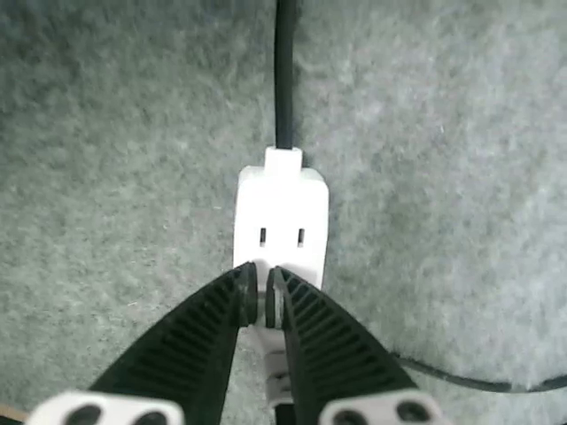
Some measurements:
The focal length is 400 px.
**Question:** Does the gap between the lens and the spot at (450,243) exceed 10 centimetres? Answer yes or no.
**Answer:** Yes

**Question:** i need the depth for the spot at (91,52)
Use cm.
**Answer:** 11.8

**Question:** Depth to the spot at (44,339), please. Use cm.
**Answer:** 14.7

**Question:** What is the direct line distance between the spot at (508,282) and the spot at (450,243) in cm?
**Answer:** 3.4

**Question:** Where along the depth axis is the spot at (161,338), counting from the camera in cm?
**Answer:** 9.2

**Question:** What's the z-distance of the spot at (508,282) from the camera in cm?
**Answer:** 16.6

**Question:** Quick sanity check: the spot at (210,89) more than 30 centimetres out from the camera? Answer yes or no.
**Answer:** No

**Question:** Please report the distance between the lens and the spot at (452,21). Use cm.
**Answer:** 12.8

